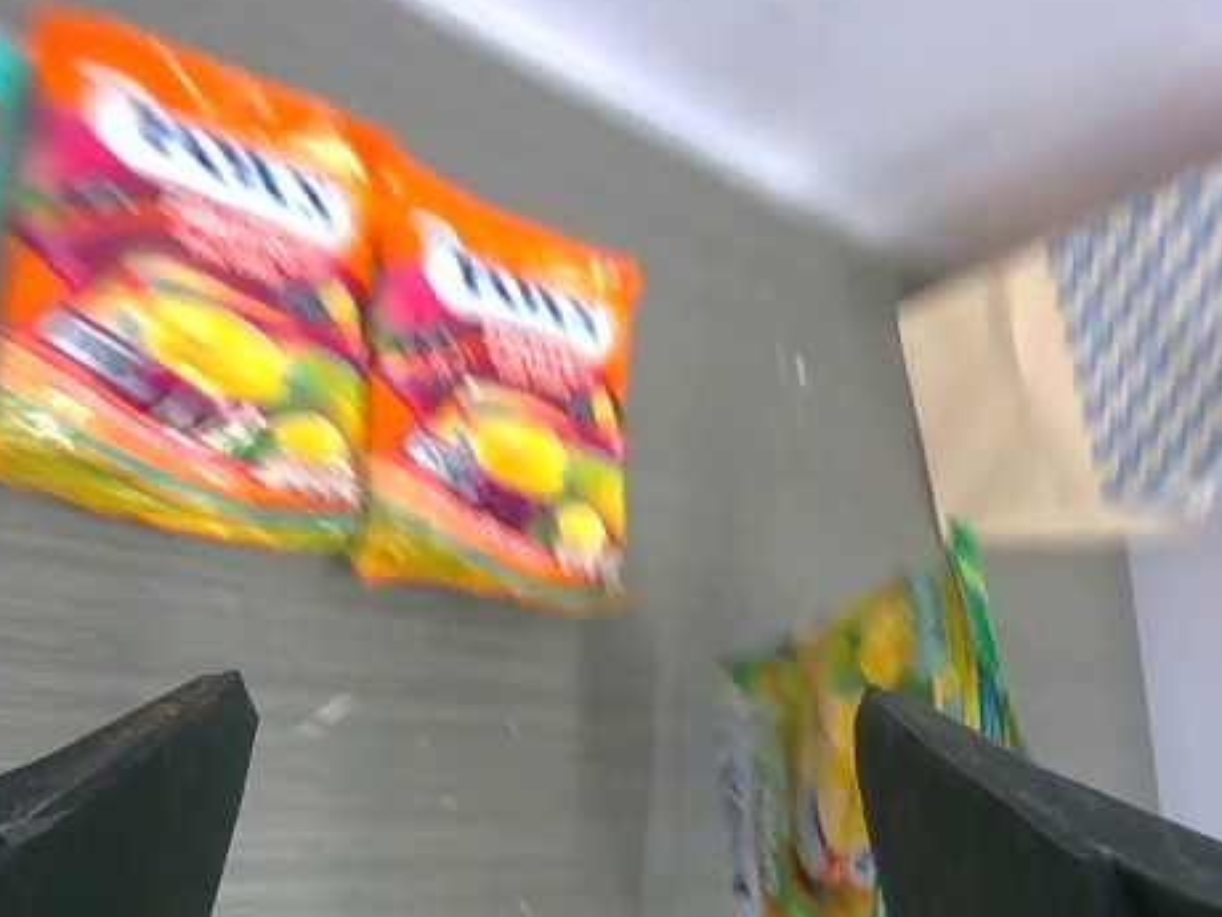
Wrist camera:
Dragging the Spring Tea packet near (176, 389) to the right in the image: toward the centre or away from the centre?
Toward the centre
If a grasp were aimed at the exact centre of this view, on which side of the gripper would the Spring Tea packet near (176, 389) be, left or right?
Left
